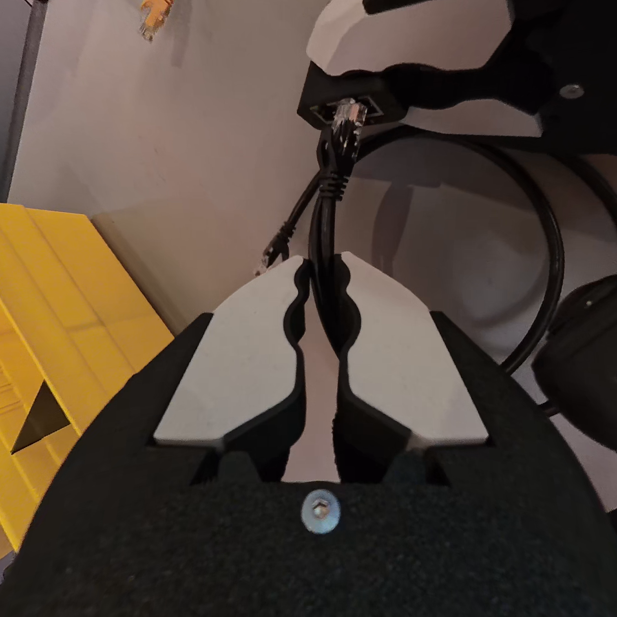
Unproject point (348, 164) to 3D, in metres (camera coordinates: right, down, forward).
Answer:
(0.017, -0.062, 0.134)

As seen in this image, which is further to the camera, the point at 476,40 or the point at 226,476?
the point at 476,40

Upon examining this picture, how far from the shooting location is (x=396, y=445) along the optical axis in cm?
6.7

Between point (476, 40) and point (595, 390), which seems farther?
point (476, 40)

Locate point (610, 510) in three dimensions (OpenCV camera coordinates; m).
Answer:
(0.157, 0.103, 0.170)

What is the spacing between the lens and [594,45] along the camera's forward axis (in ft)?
0.223

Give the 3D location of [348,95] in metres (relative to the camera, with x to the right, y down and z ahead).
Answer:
(0.016, -0.087, 0.125)

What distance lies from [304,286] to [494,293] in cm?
11.5

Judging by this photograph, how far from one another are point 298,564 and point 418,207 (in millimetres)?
177

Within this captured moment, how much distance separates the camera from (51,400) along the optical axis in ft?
1.033

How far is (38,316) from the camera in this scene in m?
0.237

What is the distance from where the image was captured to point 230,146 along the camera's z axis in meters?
0.237

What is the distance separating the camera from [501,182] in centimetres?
15.9

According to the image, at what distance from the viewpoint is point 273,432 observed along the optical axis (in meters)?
0.072

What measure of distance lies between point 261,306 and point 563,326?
0.075 metres

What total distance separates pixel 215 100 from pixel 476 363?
254 millimetres

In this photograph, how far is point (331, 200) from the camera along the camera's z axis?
0.450ft

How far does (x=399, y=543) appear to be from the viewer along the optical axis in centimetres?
4.8

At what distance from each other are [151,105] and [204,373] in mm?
283

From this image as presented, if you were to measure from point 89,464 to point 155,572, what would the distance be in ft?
0.085
